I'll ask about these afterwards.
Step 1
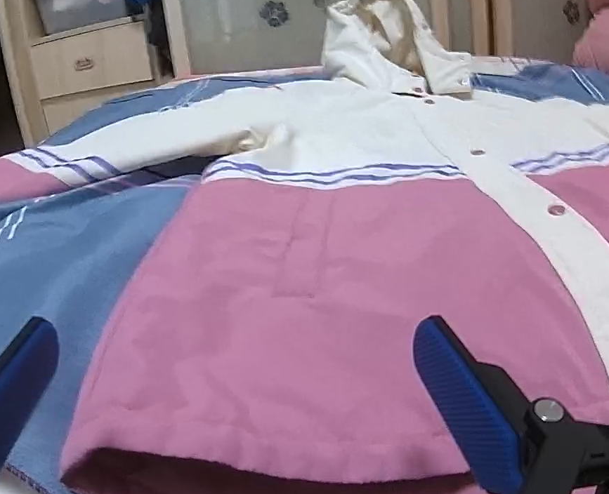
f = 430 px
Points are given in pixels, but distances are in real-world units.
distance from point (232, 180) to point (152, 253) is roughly 119 mm
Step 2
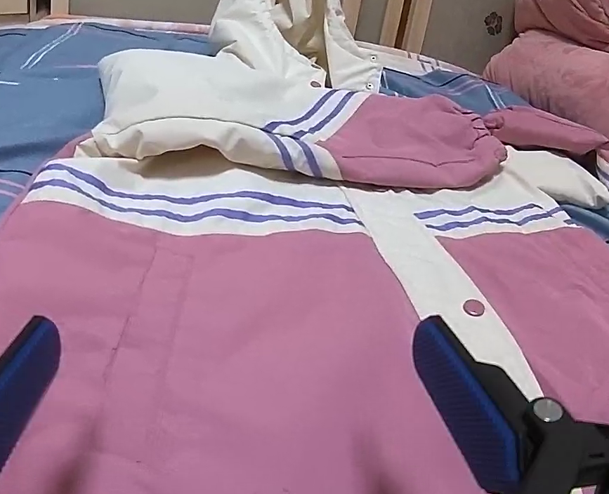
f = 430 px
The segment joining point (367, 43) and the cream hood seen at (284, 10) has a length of 515 mm.
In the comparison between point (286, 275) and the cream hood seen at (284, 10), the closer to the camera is point (286, 275).
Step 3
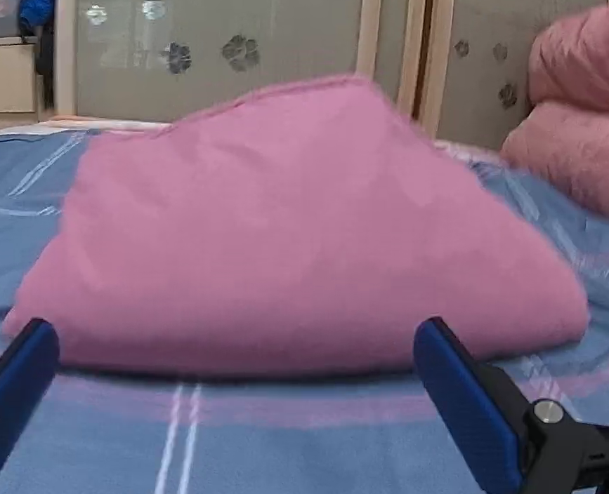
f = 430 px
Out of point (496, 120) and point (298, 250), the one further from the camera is point (496, 120).
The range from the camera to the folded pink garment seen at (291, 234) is 328 mm.
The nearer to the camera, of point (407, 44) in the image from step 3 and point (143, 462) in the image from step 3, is point (143, 462) in the image from step 3.
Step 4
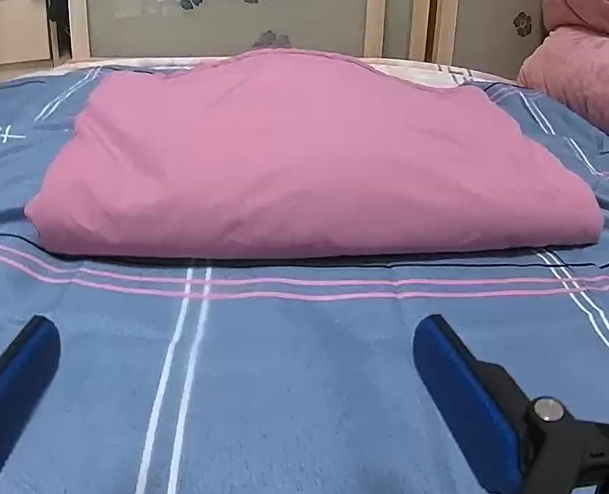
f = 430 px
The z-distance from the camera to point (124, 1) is 881 mm.
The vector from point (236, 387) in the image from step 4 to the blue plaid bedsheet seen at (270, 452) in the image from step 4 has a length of 44 mm.
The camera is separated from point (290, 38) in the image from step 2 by 585 mm.
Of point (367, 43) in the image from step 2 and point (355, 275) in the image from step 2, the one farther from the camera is point (367, 43) in the image from step 2.
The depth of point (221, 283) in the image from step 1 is 228 mm.
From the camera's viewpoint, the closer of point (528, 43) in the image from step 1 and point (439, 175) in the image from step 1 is point (439, 175) in the image from step 1.
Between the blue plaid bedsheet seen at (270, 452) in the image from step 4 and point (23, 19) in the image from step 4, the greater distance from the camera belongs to point (23, 19) in the image from step 4.
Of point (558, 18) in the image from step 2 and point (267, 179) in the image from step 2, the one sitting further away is point (558, 18) in the image from step 2.
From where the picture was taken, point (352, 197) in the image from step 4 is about 315 mm away.
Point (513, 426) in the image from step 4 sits 74 mm from the camera.
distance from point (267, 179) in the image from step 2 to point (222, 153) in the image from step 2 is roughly 43 mm
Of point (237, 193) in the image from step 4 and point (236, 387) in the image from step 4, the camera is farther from point (237, 193) in the image from step 4.
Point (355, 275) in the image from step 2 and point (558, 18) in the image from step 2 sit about 991 mm from each other.
